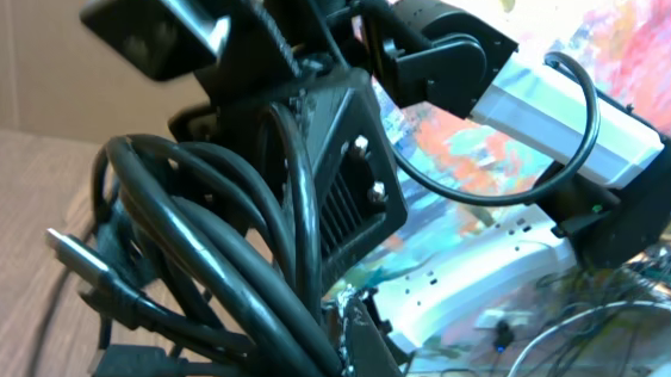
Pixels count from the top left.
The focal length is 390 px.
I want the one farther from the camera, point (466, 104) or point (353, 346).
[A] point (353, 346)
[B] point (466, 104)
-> [B]
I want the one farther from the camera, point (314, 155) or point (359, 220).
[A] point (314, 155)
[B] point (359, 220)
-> [B]
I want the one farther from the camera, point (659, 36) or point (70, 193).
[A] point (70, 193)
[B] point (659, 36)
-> [B]
